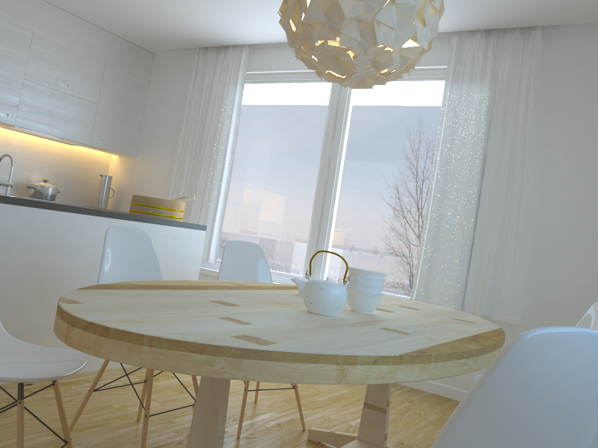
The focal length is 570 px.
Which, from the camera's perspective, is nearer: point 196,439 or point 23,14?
point 196,439

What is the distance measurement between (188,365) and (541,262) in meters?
3.34

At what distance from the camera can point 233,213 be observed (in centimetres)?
544

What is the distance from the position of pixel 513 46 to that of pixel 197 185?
9.86 ft

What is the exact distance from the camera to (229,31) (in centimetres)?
504

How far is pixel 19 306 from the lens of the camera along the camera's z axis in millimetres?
2960

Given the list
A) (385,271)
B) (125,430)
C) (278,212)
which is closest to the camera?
(125,430)

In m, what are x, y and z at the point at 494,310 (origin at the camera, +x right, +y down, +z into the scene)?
(1.34, 0.59, 3.98)

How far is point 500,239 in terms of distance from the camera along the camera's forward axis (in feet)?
13.1

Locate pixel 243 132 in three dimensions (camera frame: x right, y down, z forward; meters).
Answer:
(-0.54, -0.89, 5.48)

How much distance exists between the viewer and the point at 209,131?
215 inches

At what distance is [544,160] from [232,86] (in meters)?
2.89

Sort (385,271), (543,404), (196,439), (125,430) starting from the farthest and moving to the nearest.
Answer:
1. (385,271)
2. (125,430)
3. (196,439)
4. (543,404)

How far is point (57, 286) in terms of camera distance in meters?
3.14

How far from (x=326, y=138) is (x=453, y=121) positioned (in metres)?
1.13

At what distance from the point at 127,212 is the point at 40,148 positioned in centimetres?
107

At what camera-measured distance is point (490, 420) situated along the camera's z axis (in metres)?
0.81

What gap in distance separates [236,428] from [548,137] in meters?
2.84

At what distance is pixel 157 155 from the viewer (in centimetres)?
590

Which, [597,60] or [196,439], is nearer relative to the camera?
[196,439]

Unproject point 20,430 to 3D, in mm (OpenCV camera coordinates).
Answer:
(-771, 573, 1610)

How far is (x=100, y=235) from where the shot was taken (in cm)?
334

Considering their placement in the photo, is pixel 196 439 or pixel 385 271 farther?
pixel 385 271
